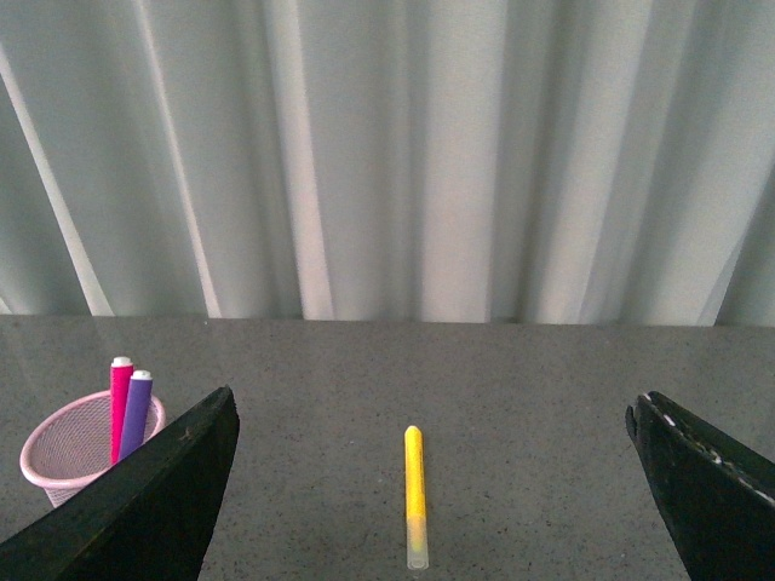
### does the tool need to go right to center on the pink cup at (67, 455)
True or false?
False

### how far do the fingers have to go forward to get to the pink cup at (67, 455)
0.173 metres

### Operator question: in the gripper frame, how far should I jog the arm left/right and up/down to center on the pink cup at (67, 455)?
0.249 metres left / 0.213 metres down

